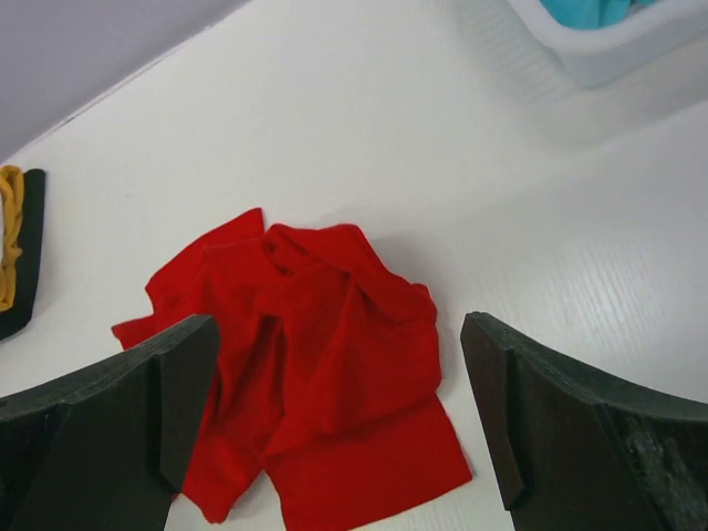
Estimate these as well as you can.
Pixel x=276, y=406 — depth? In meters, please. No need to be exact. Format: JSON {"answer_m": 0.34}
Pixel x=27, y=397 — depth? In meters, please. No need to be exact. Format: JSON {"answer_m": 0.08}
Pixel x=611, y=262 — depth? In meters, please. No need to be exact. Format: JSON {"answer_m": 0.30}
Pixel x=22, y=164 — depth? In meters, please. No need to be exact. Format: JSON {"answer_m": 0.65}
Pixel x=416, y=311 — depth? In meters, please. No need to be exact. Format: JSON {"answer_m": 0.32}
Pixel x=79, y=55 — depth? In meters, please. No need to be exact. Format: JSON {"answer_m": 0.56}
